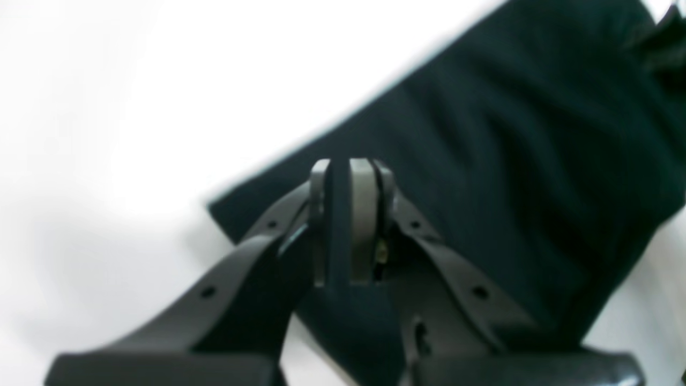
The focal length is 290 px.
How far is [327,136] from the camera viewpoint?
192 mm

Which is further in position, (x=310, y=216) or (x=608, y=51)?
(x=608, y=51)

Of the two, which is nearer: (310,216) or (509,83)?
(310,216)

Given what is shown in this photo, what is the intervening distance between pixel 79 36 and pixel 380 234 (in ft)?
0.87

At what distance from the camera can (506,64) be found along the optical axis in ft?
0.71

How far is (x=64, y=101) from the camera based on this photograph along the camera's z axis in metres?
0.19

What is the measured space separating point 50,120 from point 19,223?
68mm

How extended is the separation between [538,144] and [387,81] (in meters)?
0.12

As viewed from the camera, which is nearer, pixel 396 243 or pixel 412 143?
pixel 396 243

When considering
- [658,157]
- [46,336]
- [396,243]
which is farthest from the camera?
[658,157]

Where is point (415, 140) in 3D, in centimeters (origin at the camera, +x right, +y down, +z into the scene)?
(4.5, -3.8, 19.8)

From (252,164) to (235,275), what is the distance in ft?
0.43

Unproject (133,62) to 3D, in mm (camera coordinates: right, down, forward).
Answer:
(-150, -93, 201)

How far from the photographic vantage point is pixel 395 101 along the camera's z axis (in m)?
0.20

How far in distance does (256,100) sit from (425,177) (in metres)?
0.12

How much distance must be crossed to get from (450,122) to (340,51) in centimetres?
9.4

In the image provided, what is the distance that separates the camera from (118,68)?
0.20m

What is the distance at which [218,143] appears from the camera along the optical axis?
7.38 inches

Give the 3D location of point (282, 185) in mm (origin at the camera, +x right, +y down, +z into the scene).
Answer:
(-41, -6, 181)

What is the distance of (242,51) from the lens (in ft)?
0.68

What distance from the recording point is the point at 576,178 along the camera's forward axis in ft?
0.66

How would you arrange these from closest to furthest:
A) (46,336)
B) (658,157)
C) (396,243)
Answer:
(396,243) < (46,336) < (658,157)

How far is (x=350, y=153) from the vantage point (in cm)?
19.0
